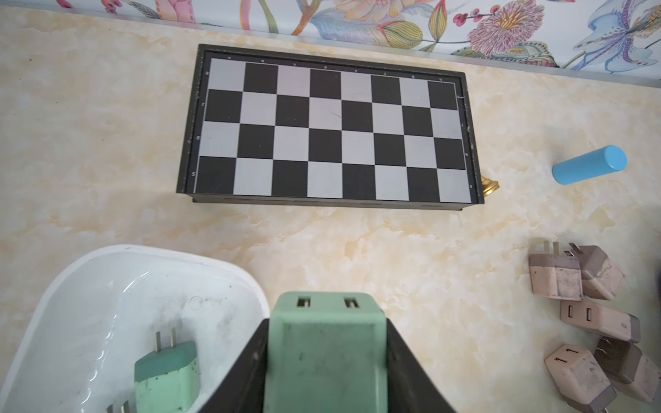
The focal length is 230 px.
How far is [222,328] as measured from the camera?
22.4cm

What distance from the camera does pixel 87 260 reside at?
0.545 ft

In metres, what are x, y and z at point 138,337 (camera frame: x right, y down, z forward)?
(-0.176, 0.118, 0.214)

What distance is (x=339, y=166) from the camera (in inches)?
9.40

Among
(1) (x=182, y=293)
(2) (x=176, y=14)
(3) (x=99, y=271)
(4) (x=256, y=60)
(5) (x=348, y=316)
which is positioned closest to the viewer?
(5) (x=348, y=316)

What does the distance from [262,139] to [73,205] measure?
0.663 ft

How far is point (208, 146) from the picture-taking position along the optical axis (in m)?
0.23

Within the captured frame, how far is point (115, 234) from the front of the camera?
23.3 cm

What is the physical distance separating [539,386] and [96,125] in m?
0.56

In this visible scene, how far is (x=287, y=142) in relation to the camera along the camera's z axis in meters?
0.24

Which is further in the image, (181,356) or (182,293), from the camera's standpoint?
(182,293)

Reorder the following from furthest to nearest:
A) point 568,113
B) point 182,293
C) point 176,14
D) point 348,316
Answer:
point 568,113 > point 176,14 > point 182,293 > point 348,316

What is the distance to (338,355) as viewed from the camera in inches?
2.93

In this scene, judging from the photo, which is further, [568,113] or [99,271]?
[568,113]

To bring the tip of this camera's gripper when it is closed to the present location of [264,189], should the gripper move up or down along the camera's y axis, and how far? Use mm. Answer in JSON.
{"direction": "up", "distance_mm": 62}

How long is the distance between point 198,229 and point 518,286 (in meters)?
0.37

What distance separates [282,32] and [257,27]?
0.03 metres

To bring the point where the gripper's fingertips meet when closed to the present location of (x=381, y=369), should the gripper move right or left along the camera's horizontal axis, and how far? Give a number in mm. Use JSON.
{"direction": "right", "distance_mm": 17}

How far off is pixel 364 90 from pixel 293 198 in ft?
0.47

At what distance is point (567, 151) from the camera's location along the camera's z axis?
12.84 inches

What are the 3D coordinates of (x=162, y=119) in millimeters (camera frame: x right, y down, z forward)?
(-191, -90, 265)

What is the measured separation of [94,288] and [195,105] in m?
0.17

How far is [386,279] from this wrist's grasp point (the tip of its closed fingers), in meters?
0.18

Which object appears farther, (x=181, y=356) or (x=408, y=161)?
(x=408, y=161)

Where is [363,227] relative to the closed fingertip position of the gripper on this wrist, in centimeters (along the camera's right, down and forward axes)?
(4.0, -2.4, 17.1)

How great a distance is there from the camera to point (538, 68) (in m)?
0.37

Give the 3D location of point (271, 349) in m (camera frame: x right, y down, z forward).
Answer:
(-0.018, 0.044, 0.074)
